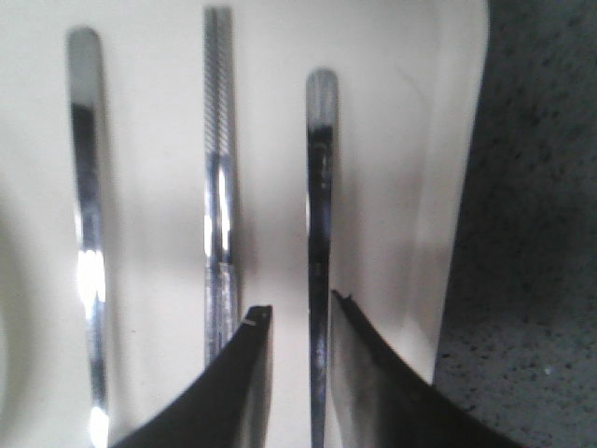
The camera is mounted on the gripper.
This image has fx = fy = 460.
Judging from the image, how far is the point at (470, 110) from the point at (62, 32), in centimetres? Answer: 12.6
How far is the point at (219, 409) located from the point at (187, 240), in centimetres? Answer: 9.1
Check which of the point at (385, 299) and the point at (219, 409) is farther from the camera. Answer: point at (385, 299)
Estimate the distance between the camera and the point at (62, 32). In centimetres, please. Answer: 14.1
distance camera the point at (187, 240)
In centimetres, please. Answer: 15.6
What margin of depth does the point at (76, 432) have over the point at (71, 84), in centimetres? Answer: 2.8
distance camera the point at (470, 110)
In centimetres, please. Answer: 14.1
